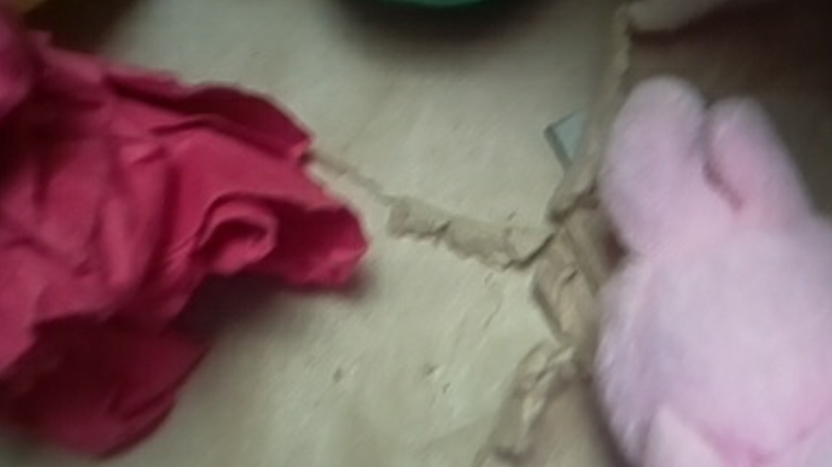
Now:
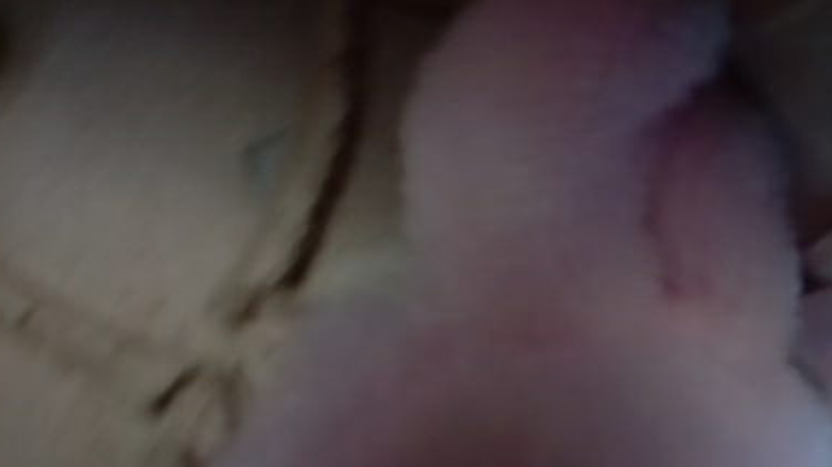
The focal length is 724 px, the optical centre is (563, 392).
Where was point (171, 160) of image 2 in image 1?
[506, 140]
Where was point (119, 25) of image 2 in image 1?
[463, 76]
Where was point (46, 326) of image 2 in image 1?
[452, 233]
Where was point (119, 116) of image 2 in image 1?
[473, 122]
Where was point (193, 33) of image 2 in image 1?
[506, 76]
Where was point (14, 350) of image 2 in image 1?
[434, 248]
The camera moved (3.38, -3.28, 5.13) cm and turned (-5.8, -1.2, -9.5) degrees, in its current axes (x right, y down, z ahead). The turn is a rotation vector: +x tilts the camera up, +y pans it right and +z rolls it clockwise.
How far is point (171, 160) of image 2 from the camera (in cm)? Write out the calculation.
Match in image 1: (506, 140)
Lens distortion: too large to triangulate
Depth ≈ 5.9 cm
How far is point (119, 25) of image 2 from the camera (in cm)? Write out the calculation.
Match in image 1: (463, 76)
Lens distortion: too large to triangulate
Depth ≈ 5.8 cm
